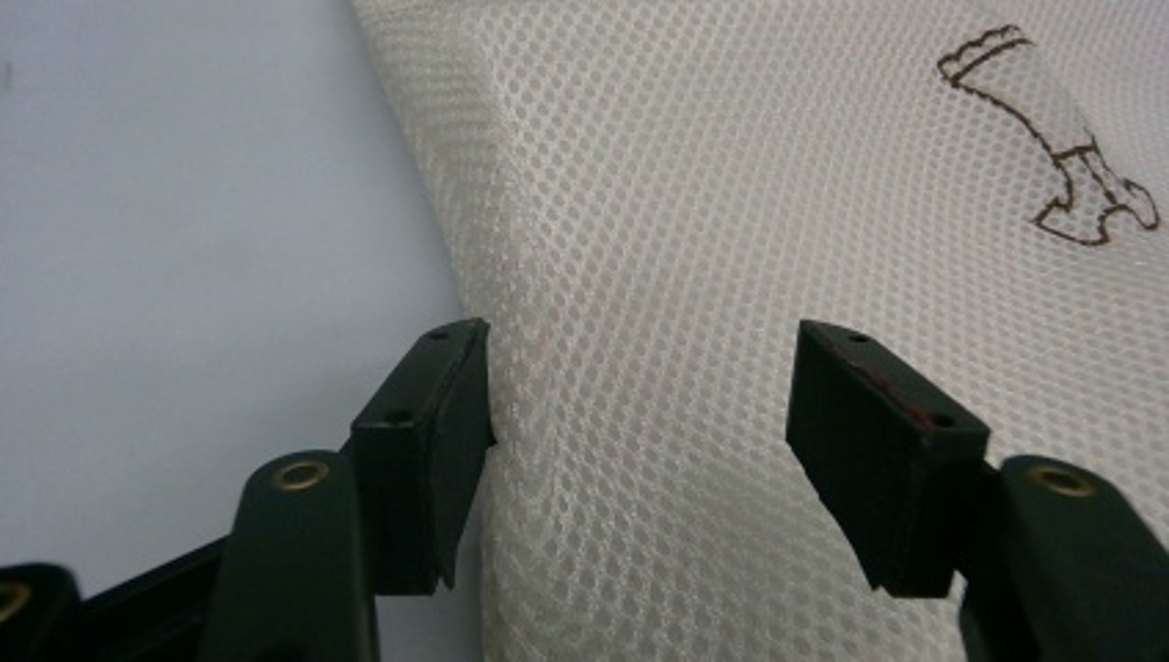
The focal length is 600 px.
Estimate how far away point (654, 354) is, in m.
0.117
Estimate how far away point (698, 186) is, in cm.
15.1
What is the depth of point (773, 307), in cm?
13.5
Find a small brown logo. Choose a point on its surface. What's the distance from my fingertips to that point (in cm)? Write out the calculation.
Where the fingertips would meet: at (639, 365), depth ≈ 11.2 cm
Small brown logo: at (991, 67), depth ≈ 18.4 cm
Forward = object depth - fingertip depth = 18.4 - 11.2 = 7.2 cm
Right of the fingertips ≈ 11.7 cm
Down from the fingertips ≈ -8.8 cm
Straight-line distance = sqrt(forward^2 + right^2 + down^2) = sqrt(7.2^2 + 11.7^2 + (-8.8)^2) = 16.3 cm
